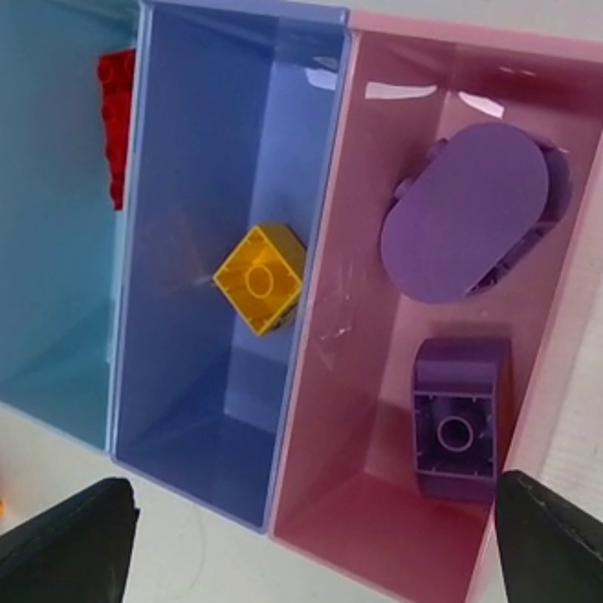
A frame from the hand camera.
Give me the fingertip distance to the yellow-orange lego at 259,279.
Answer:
15.2cm
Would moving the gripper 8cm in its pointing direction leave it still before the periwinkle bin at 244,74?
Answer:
yes
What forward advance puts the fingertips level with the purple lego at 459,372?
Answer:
8.8cm
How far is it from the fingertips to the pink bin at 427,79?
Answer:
15.5cm
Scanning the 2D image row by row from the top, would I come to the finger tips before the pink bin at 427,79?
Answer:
no
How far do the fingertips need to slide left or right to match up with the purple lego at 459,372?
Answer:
right: 4.8cm
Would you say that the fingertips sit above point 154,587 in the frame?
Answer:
yes
